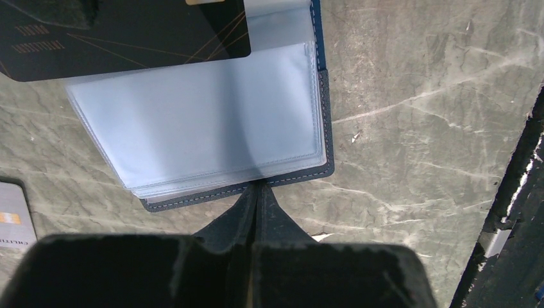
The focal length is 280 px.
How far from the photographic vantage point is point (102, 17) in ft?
0.287

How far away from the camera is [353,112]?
132mm

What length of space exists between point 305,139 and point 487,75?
9.0 cm

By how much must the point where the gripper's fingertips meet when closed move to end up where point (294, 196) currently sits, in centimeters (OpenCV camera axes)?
(1.9, 0.5, 0.8)

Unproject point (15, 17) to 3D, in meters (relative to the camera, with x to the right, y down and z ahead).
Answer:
(-0.079, -0.043, 0.085)

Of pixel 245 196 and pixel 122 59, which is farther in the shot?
pixel 245 196

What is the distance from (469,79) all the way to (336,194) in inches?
3.37

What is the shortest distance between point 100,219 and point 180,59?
4.49 inches

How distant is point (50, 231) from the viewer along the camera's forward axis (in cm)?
16.0

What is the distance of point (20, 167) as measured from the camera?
13.6 centimetres

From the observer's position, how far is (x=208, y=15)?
90mm

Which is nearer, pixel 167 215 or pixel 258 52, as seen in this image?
pixel 258 52

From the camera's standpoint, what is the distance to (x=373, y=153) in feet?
0.478

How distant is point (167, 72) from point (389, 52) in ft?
0.300

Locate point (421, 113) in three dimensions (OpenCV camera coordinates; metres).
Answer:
(0.073, -0.020, 0.135)

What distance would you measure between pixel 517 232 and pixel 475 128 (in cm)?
10.3

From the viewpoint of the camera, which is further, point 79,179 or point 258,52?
point 79,179

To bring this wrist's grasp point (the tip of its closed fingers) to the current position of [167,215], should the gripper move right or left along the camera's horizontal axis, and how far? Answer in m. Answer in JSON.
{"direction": "left", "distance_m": 0.054}

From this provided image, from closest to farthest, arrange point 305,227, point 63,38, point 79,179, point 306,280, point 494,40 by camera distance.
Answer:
point 306,280 < point 63,38 < point 494,40 < point 79,179 < point 305,227

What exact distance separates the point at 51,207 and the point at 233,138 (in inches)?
4.54

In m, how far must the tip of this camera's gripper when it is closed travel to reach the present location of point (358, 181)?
0.056

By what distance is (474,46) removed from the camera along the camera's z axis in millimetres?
119

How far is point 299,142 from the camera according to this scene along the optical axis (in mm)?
125

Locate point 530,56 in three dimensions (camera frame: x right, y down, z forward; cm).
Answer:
(11.6, -4.4, 12.3)

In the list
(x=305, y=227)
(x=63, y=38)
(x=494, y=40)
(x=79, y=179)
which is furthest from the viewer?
(x=305, y=227)

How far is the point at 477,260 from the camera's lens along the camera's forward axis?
0.671ft

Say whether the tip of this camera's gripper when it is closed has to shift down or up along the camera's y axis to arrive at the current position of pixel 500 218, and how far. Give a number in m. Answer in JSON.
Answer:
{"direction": "down", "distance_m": 0.024}
